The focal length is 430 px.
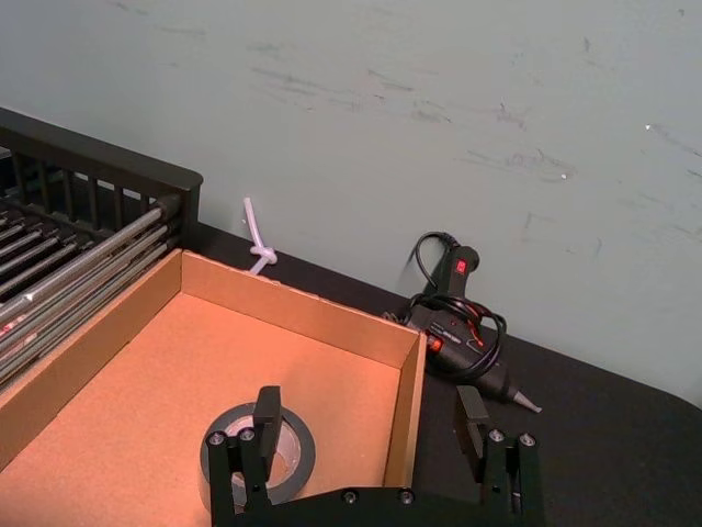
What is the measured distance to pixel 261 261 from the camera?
15.37 inches

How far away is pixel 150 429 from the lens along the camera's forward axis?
0.25m

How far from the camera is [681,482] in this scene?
31.1 centimetres

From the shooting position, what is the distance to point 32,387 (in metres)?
0.21

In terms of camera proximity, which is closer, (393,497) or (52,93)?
(393,497)

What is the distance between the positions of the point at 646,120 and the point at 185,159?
389mm

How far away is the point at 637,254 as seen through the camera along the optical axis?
35.4cm

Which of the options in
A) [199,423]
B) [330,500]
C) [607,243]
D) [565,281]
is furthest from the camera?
[565,281]

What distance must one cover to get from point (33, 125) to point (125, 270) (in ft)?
0.53

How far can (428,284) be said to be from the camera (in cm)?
40.5

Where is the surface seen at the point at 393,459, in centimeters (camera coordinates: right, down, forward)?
(2.3, 11.2, 25.5)

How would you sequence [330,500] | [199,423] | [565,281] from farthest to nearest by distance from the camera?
[565,281] > [199,423] > [330,500]

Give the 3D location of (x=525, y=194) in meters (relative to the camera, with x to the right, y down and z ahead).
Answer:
(0.141, -0.062, 0.353)

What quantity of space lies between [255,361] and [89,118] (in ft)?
1.02

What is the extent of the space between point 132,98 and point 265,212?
0.533ft

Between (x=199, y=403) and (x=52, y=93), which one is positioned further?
(x=52, y=93)

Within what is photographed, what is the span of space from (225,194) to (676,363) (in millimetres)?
454

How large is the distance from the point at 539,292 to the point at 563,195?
0.303ft

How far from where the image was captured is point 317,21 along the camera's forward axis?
32.9 centimetres

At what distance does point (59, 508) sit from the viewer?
0.20m

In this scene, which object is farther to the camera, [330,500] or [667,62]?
[667,62]

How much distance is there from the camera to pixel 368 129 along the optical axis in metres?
0.36

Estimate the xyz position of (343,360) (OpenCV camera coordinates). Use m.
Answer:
(-0.008, 0.069, 0.329)
